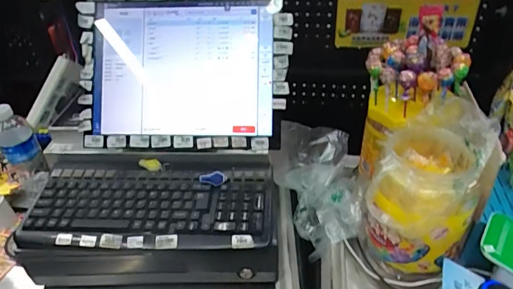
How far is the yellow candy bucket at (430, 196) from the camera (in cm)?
61.5
